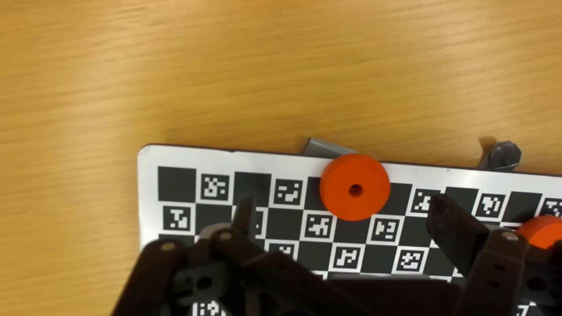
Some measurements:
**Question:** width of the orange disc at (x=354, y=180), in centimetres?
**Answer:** 3.8 centimetres.

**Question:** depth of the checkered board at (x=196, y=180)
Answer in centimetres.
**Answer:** 17.5 centimetres.

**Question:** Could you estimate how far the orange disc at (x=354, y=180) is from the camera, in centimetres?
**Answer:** 17.1 centimetres.

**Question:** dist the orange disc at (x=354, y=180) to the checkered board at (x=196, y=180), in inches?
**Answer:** 3.3 inches.

